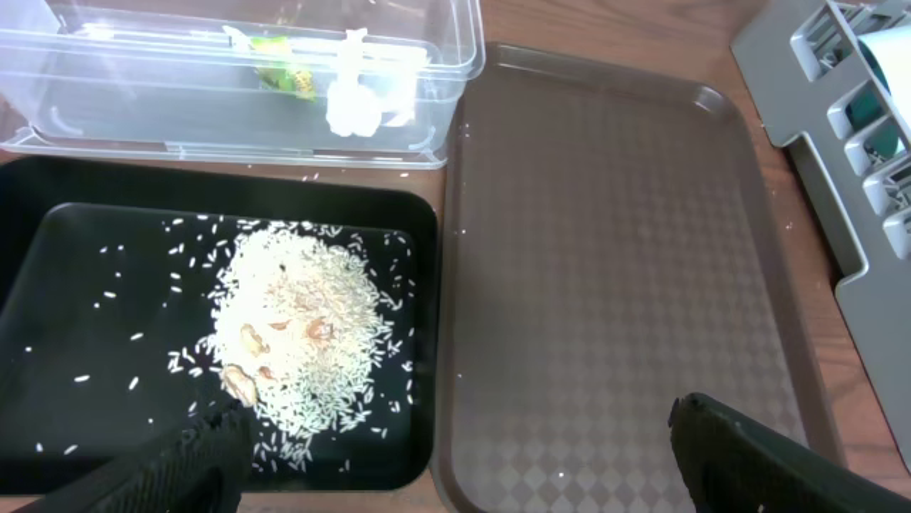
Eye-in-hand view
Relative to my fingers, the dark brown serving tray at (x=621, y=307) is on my right.
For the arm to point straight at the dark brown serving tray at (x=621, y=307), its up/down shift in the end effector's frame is 12 centimetres down.
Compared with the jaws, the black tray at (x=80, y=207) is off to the left.
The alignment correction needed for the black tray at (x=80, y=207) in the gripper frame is 26 centimetres left and 3 centimetres down.
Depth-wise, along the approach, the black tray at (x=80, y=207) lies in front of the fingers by 22 centimetres.
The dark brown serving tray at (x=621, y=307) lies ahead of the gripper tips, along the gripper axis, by 24 centimetres.
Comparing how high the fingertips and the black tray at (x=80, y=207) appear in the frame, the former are lower.
